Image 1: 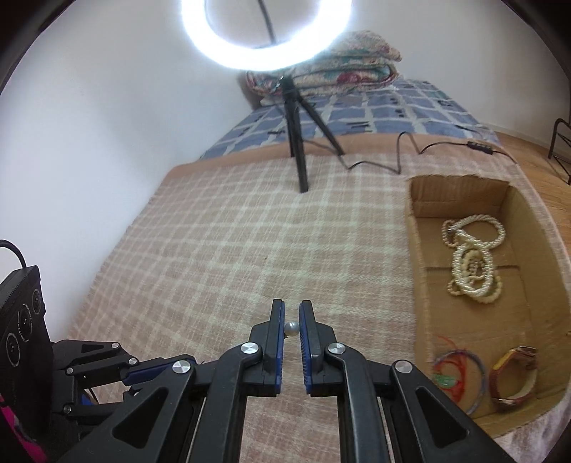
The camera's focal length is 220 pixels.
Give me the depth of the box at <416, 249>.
~0.167 m

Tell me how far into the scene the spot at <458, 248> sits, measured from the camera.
~0.190 m

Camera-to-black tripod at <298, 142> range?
~0.338 m

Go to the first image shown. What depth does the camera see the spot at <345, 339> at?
~0.193 m

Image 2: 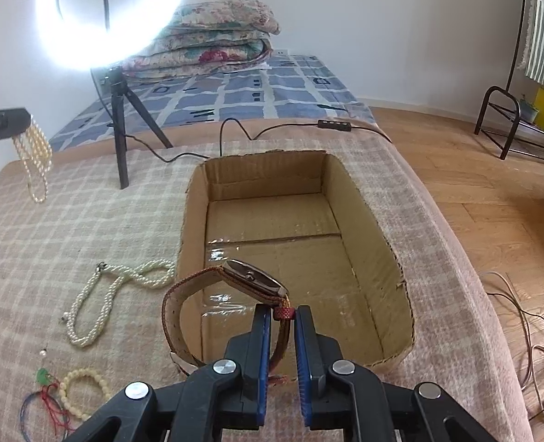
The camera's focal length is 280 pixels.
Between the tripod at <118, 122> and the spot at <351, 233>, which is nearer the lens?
The spot at <351, 233>

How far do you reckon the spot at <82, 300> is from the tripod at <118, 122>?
~0.293 m

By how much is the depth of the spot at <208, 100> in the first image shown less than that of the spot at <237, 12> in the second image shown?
0.128 m

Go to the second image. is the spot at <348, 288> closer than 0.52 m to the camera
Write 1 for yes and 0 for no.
1

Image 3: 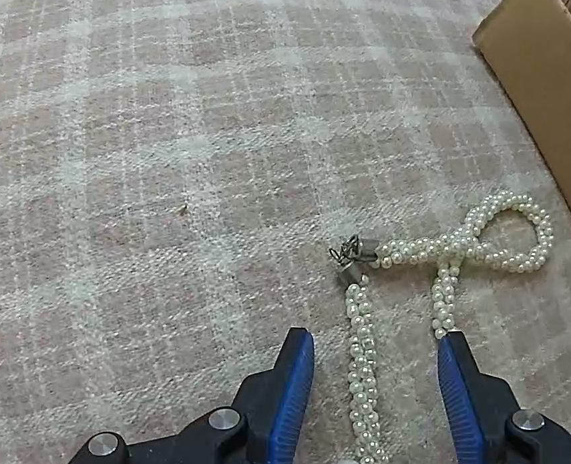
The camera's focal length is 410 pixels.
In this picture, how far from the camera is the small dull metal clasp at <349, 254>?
~0.139 m

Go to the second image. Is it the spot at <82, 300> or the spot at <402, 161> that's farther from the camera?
The spot at <402, 161>

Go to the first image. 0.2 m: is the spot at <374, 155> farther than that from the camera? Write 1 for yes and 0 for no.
1

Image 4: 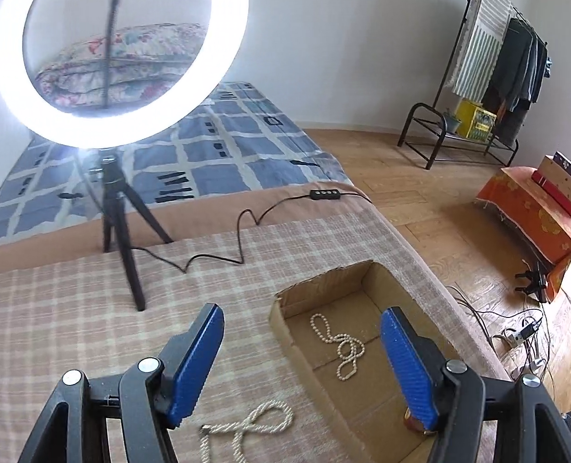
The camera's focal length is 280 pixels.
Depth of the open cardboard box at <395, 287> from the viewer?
~0.365 m

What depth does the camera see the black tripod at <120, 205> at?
~0.303 m

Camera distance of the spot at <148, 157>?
~0.660 m

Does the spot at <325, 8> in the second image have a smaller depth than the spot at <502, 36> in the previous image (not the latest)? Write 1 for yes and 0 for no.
0

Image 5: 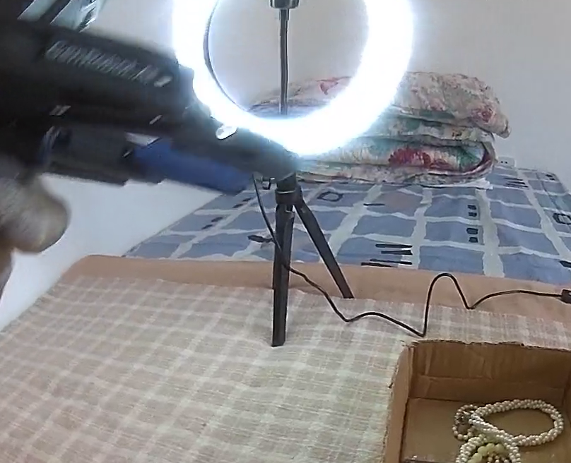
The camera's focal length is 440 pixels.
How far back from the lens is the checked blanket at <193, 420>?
~0.382 m

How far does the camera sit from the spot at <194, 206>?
~1.200 m

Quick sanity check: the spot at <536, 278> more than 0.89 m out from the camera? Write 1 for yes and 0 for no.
0

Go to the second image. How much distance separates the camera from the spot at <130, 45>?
~0.326 m

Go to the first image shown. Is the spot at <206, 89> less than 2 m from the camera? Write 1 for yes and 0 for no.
1

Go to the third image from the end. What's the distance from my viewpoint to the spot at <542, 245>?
~0.159 m

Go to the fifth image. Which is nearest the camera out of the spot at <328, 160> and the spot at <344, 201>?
The spot at <344, 201>

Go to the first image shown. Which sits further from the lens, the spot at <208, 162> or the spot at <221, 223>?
The spot at <208, 162>

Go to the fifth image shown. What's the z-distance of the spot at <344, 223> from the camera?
~0.909 m

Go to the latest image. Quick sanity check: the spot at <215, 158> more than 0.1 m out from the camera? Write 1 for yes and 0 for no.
1

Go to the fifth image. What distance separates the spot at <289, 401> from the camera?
~0.393 m

